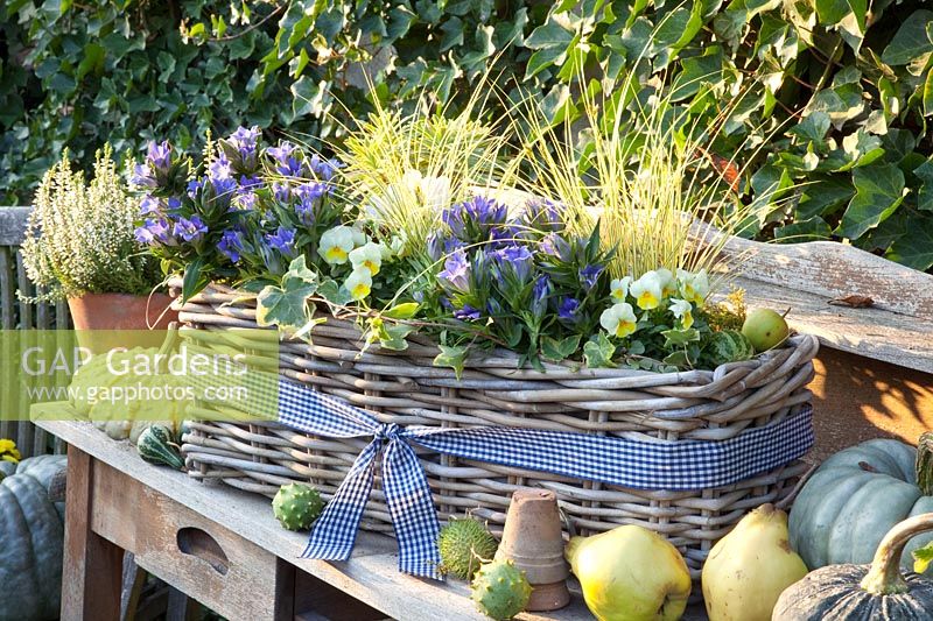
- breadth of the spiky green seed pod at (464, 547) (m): 0.05
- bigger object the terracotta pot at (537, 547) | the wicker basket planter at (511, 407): wicker basket planter
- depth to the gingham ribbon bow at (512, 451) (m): 1.33
